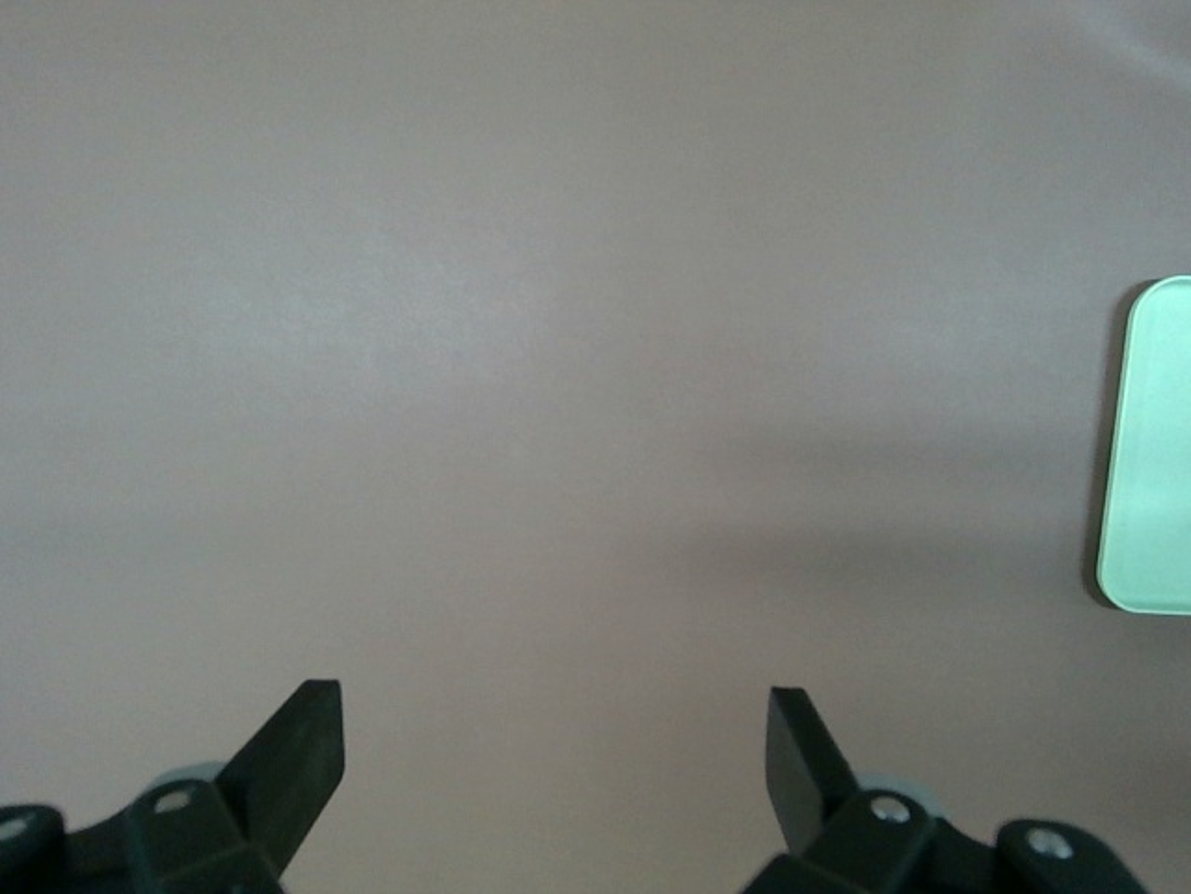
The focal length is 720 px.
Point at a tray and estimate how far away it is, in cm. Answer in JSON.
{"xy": [1154, 447], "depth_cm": 56.7}
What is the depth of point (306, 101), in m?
0.559
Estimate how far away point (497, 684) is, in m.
0.604
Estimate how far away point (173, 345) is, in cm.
58.1
